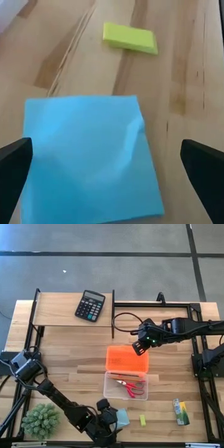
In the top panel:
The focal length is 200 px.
I want to know how far the yellow block near <130, 37> is from the camera. Measure in centimeters.
17.5 centimeters
How much should the hand move up or down, in its own frame, to line up with the yellow block near <130, 37>? Measure in centimeters.
up by 5.8 centimeters
What's the left-right separation from the fingertips to the yellow block near <130, 37>? Measure in centimeters.
right by 2.2 centimeters
